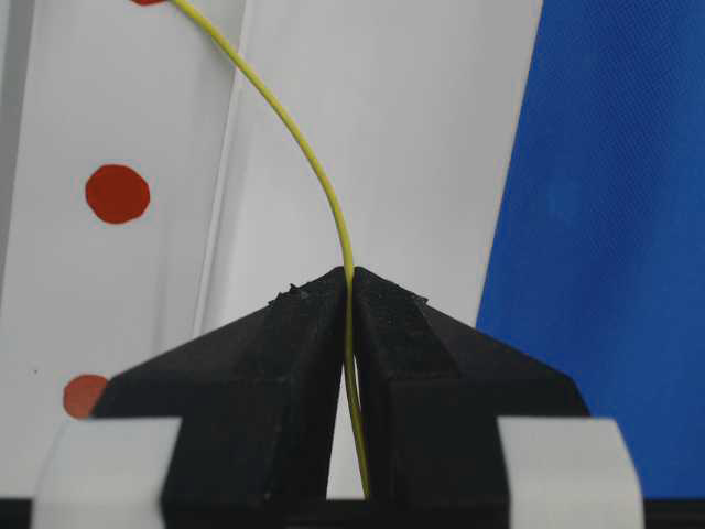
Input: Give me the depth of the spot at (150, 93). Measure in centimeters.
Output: 18.5
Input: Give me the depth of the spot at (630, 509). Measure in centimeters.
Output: 6.3
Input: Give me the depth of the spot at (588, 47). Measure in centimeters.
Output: 21.3
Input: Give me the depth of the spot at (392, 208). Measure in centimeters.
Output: 21.0
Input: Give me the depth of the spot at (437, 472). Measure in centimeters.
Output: 6.5
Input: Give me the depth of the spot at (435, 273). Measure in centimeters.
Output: 21.9
